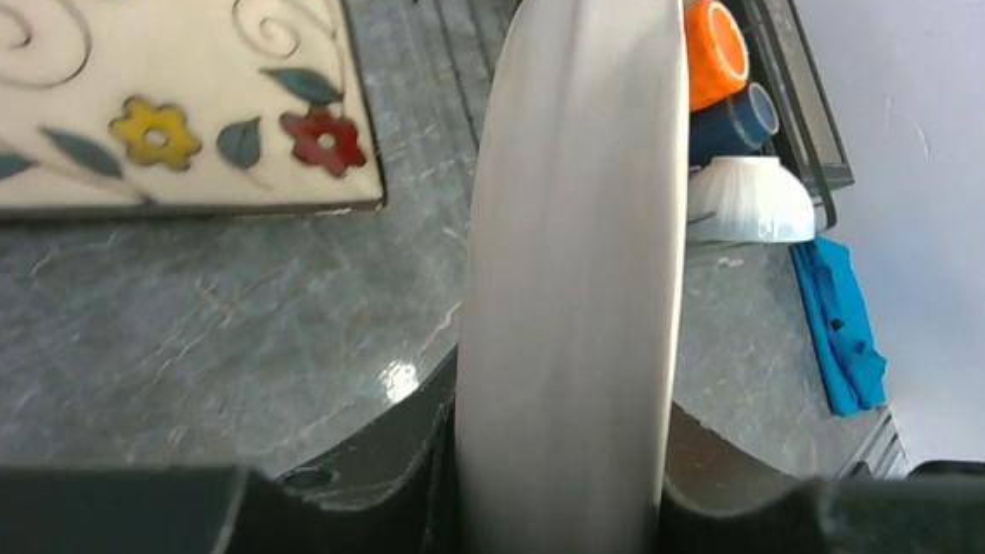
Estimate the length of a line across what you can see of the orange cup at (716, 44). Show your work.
Actual size: about 8.0 cm
Edge pixels: (713, 1), (721, 100)
Size in the image = sqrt((721 - 713)^2 + (100 - 1)^2) = 99 px
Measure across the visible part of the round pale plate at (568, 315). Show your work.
Actual size: about 2.5 cm
Edge pixels: (466, 286), (677, 304)
Size in the image = sqrt((677 - 466)^2 + (304 - 286)^2) = 212 px
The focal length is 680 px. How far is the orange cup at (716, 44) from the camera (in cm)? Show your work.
Depth = focal length * actual size / size in the image = 680 * 8.0 / 99 = 54.9 cm
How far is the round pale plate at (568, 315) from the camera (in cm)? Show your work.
Depth = focal length * actual size / size in the image = 680 * 2.5 / 212 = 8.0 cm
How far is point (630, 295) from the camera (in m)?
0.075
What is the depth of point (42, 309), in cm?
24.1
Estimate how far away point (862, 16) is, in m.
0.984
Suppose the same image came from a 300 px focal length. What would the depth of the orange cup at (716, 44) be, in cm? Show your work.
Depth = focal length * actual size / size in the image = 300 * 8.0 / 99 = 24.2 cm
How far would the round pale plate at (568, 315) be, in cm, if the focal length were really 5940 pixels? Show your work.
Depth = focal length * actual size / size in the image = 5940 * 2.5 / 212 = 70.0 cm
